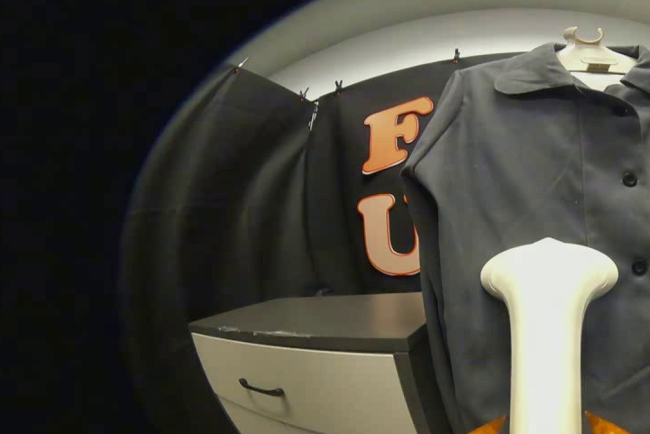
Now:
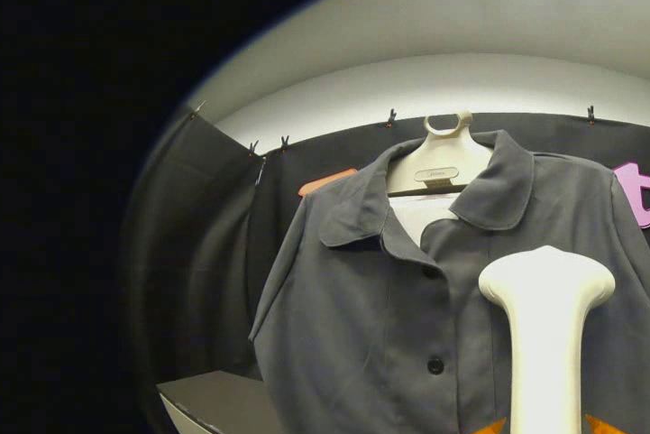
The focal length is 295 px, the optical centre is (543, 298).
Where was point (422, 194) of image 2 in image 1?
[587, 72]
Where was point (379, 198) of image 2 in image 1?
[560, 65]
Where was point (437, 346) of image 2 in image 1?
[636, 167]
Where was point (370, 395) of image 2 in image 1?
[568, 211]
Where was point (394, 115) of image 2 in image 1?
[458, 54]
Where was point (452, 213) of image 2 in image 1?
[622, 83]
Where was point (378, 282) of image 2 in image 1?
[566, 117]
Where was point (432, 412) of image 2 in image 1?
[635, 222]
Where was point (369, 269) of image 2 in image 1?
[552, 110]
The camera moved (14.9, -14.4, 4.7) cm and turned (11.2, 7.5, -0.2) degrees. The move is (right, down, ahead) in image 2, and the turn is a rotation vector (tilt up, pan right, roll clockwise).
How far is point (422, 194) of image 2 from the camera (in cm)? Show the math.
Same point in image 1: (587, 72)
Lens distortion: too large to triangulate
Depth ≈ 28.1 cm
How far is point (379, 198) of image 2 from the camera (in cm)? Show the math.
Same point in image 1: (560, 65)
Lens distortion: too large to triangulate
Depth ≈ 24.6 cm
